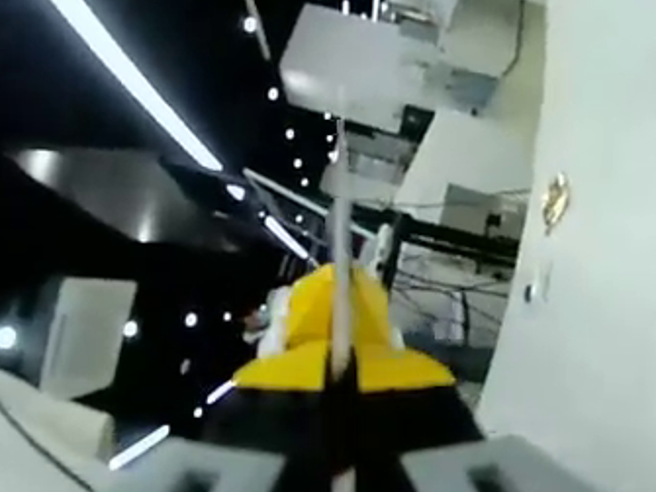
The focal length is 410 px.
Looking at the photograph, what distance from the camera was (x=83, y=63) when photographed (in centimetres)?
206.6

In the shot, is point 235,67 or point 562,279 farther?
point 235,67

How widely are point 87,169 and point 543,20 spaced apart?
10.235ft

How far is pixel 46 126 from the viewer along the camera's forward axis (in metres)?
2.005

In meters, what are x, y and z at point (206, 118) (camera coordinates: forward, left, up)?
(3.835, 1.227, 1.234)

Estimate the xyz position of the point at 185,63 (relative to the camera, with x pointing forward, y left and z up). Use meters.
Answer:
(3.119, 1.253, 1.511)

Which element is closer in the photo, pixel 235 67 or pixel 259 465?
pixel 259 465

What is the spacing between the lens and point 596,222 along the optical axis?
0.328 m

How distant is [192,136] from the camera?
3135mm

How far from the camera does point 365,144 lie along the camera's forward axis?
511.6 centimetres

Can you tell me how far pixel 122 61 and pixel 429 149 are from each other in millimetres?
1784

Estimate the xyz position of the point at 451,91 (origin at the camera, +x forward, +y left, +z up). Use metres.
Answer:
(3.945, -1.303, 1.591)

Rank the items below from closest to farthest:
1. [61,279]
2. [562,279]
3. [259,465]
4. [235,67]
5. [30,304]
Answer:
[259,465], [562,279], [61,279], [30,304], [235,67]

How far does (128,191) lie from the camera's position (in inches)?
26.58

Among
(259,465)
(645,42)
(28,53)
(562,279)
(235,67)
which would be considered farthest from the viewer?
(235,67)

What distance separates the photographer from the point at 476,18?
9.893 ft

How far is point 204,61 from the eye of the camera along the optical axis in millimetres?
3368

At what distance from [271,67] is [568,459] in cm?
494.1

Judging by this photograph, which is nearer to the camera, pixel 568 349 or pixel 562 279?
pixel 568 349

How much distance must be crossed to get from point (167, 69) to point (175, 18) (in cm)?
42.8

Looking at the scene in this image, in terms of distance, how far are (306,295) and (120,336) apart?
3.231m

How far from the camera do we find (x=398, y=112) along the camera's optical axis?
4.393 meters

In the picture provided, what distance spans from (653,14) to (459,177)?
1.683m
